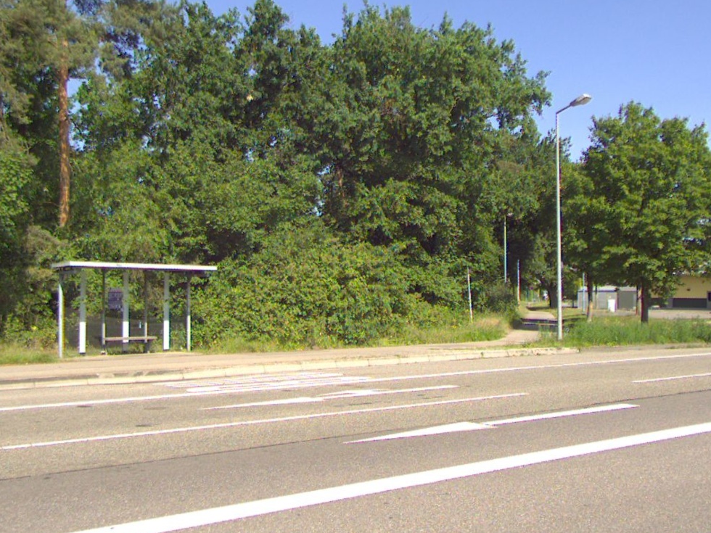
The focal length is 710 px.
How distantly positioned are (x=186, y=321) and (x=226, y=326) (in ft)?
4.19

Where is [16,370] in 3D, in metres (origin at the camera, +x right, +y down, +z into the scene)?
(-6.17, 1.82, 12.31)

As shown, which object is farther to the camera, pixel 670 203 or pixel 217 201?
pixel 670 203

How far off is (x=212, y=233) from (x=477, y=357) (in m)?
10.8

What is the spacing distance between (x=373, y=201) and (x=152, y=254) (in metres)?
10.5

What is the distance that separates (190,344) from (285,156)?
38.9 feet

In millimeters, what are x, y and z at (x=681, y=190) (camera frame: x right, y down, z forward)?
(13268, -3000, 31695)

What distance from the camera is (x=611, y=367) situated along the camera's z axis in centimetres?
1480

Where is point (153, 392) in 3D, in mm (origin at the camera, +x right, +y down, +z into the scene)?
(-3041, 1825, 10388)

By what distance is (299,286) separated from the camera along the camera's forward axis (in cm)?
2283

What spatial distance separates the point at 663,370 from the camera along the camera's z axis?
1399cm

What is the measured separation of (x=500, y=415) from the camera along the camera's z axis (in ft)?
28.3

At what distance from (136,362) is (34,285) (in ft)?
36.2

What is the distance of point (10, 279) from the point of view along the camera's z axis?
2027cm

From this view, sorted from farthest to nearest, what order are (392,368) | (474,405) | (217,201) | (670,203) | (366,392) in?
(670,203)
(217,201)
(392,368)
(366,392)
(474,405)

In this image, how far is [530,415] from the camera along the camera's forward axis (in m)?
8.49

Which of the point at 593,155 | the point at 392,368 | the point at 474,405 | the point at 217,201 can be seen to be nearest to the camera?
the point at 474,405

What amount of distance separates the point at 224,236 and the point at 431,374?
1306 cm

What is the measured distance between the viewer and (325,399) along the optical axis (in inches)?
391

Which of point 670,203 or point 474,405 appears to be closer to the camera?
point 474,405

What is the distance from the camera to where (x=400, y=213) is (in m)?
31.4

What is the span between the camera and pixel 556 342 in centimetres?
2202
